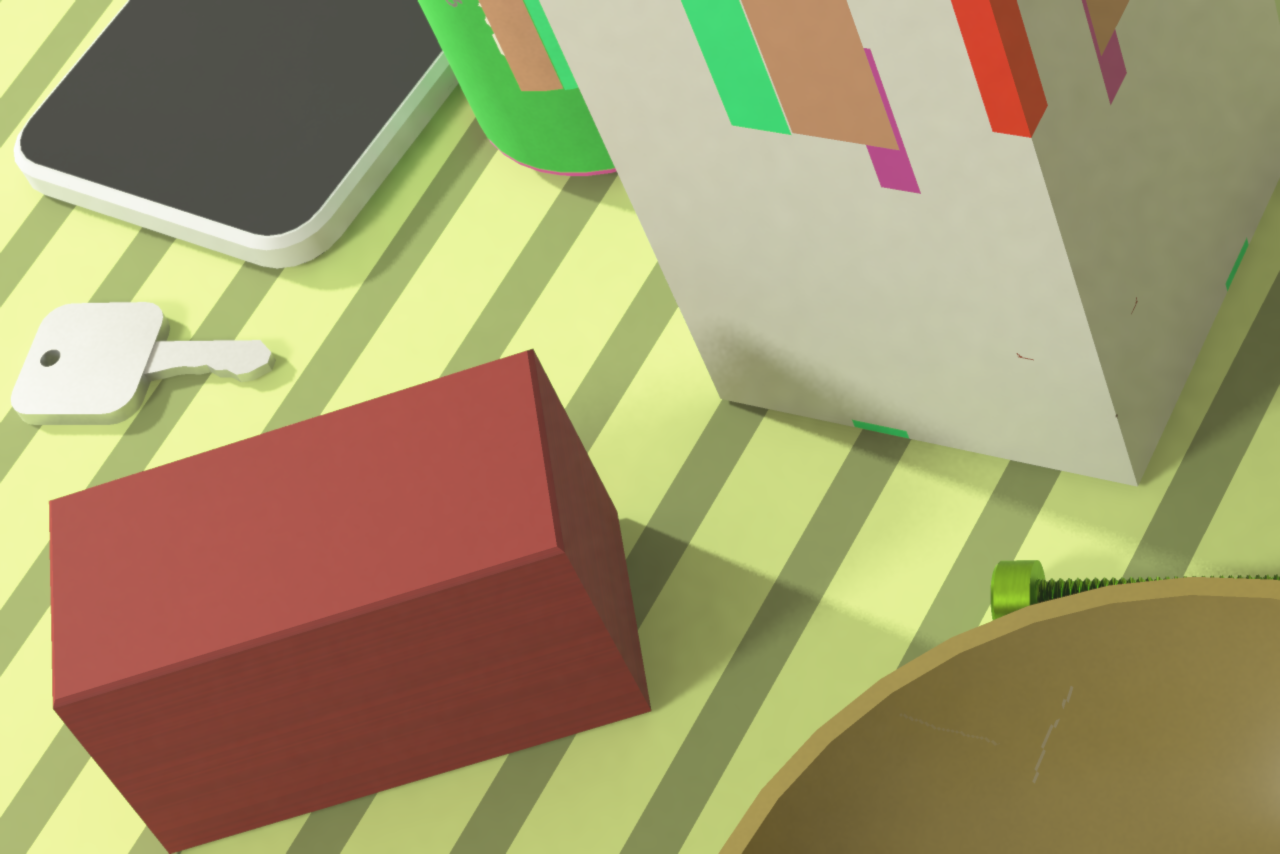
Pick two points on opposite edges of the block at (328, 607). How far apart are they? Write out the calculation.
Physical size ≈ 9.3 cm
Edges: (52, 690), (618, 522)
Apparent size = sqrt((618 - 52)^2 + (690 - 522)^2) = 590 px
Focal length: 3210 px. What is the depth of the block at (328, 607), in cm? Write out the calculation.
Depth = focal length * physical size / apparent size = 3210 * 9.3 / 590 = 50.6 cm
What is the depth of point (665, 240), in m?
0.488
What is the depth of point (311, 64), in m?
0.590
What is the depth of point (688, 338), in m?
0.532
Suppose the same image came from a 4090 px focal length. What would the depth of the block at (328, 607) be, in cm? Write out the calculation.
Depth = focal length * physical size / apparent size = 4090 * 9.3 / 590 = 64.5 cm
